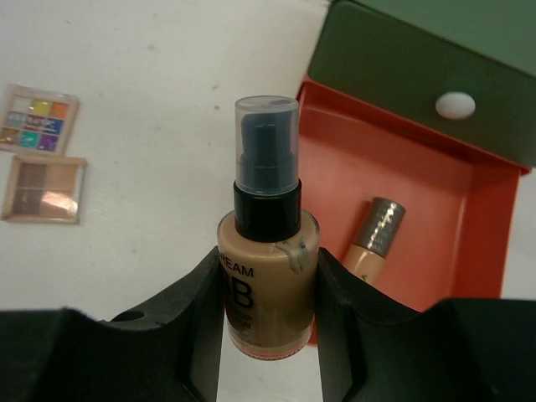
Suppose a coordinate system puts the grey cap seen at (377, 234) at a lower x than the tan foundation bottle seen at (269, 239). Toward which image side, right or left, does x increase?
Left
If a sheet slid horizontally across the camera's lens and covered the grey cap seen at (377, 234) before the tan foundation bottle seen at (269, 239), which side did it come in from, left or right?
Right
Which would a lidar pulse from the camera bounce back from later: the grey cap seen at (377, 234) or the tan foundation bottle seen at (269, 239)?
The grey cap
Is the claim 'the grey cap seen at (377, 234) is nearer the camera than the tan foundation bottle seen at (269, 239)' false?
Yes
